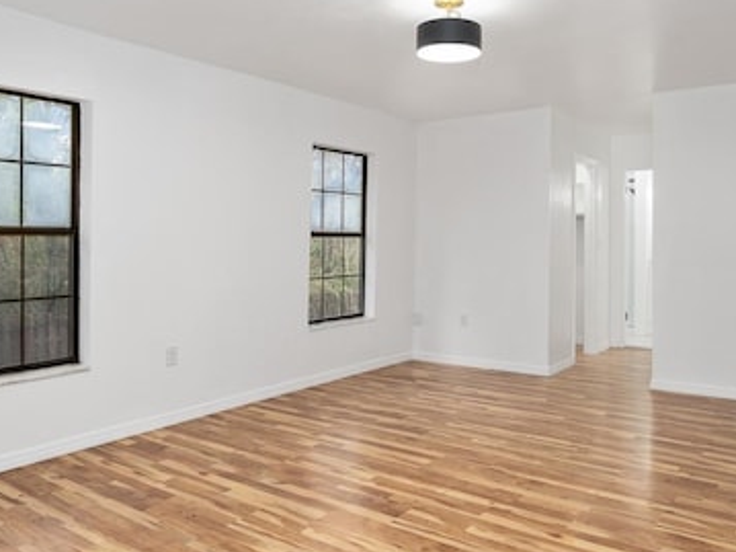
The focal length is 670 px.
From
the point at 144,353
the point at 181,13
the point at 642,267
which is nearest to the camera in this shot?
the point at 181,13

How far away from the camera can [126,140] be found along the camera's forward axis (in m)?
4.44

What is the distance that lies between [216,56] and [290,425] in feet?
8.57

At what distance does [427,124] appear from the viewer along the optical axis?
7005 mm

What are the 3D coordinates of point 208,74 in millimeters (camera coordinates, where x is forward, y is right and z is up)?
(4930, -1159, 1473)

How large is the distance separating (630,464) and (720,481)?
470 mm

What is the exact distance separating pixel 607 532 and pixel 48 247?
354 cm

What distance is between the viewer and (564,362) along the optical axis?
260 inches

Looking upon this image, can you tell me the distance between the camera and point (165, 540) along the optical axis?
2957 millimetres

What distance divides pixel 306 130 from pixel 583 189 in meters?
3.55

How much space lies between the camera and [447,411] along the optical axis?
503 cm

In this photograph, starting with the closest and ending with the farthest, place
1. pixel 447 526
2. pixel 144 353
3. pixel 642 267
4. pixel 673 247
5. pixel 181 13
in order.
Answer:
pixel 447 526, pixel 181 13, pixel 144 353, pixel 673 247, pixel 642 267

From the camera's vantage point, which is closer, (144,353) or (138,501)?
(138,501)

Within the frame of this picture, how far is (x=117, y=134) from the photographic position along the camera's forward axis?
4.40 m

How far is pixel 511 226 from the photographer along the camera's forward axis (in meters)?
6.45

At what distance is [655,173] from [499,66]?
1.84m

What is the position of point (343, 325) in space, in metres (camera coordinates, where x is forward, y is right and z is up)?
(6.31, -0.22, -0.45)

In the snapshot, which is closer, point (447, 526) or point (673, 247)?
point (447, 526)

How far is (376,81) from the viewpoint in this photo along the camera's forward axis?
5286 millimetres

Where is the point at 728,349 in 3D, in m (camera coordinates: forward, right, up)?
(5.30, 2.93, -0.60)

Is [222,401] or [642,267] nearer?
[222,401]

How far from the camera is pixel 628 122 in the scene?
6.83 meters

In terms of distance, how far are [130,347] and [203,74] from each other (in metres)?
1.99
